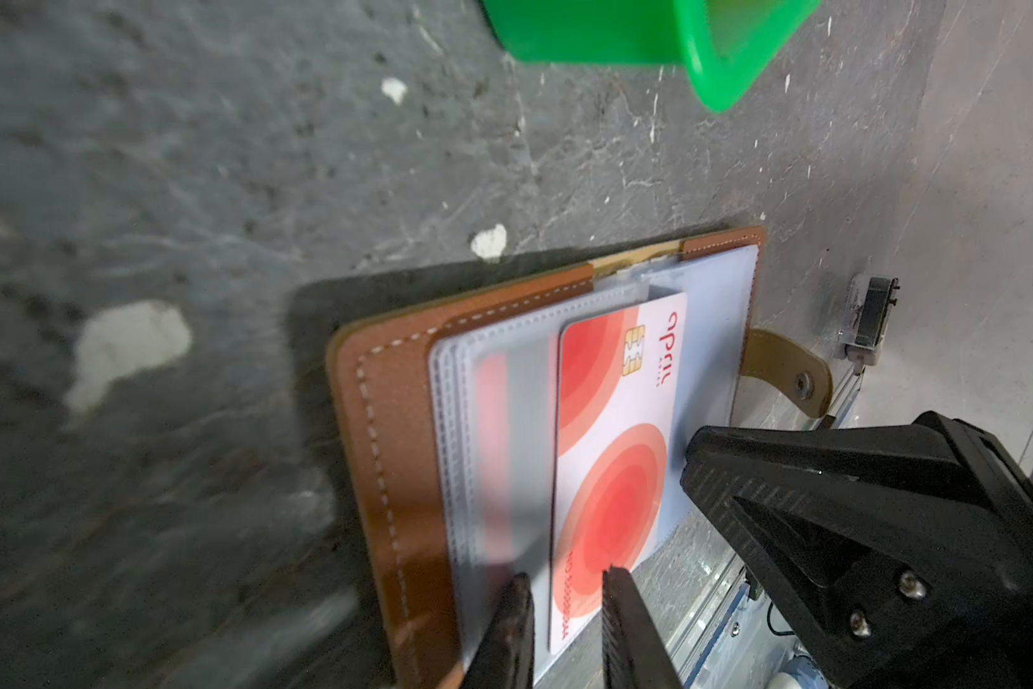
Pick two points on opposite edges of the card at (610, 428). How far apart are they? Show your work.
Actual size ≈ 8.6 cm
Endpoints: (586, 624), (625, 308)
Size in the image = sqrt((625 - 586)^2 + (624 - 308)^2) = 318 px
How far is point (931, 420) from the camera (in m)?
0.150
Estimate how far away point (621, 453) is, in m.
0.115
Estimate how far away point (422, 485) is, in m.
0.071
